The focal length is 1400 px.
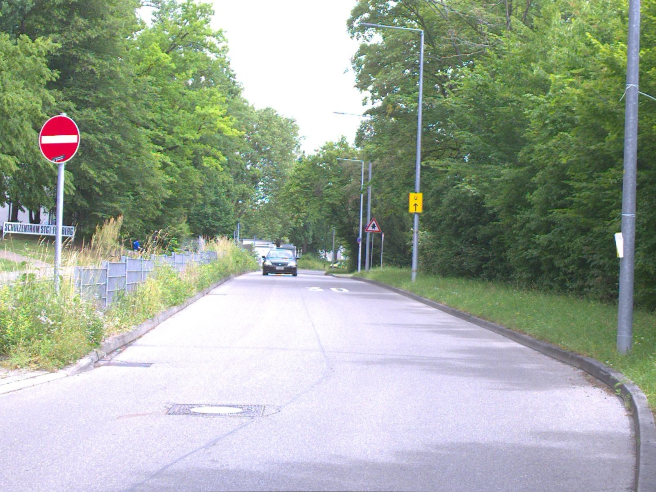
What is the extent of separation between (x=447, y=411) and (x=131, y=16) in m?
64.7

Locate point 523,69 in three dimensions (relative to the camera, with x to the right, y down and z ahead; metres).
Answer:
(5.25, -4.73, 37.84)

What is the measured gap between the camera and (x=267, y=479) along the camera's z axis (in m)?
8.69

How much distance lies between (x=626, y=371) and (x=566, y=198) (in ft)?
53.4

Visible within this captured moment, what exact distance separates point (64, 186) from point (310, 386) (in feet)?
160

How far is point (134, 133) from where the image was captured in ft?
233

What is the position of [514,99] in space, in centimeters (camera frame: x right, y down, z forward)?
(484, -377, 3660)

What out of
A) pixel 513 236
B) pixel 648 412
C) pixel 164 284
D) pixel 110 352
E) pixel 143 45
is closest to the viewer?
pixel 648 412

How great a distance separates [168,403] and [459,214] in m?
32.7

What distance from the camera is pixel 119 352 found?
56.0ft

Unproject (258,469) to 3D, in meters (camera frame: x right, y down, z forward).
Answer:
(-0.44, 1.43, 9.04)

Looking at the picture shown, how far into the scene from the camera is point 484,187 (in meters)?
42.1

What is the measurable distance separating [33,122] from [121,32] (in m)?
14.0

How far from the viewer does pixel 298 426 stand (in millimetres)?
11242

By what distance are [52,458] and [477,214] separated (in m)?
34.8

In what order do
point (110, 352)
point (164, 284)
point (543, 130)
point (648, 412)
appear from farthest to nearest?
point (543, 130), point (164, 284), point (110, 352), point (648, 412)

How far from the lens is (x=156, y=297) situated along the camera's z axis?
22547 mm

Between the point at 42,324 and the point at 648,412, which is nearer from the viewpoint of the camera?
the point at 648,412

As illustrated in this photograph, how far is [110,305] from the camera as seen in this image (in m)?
16.8

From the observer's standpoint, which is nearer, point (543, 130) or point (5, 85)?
point (543, 130)

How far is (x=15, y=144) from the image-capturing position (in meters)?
54.6

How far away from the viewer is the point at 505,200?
36512 millimetres

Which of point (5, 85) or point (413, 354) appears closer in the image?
point (413, 354)
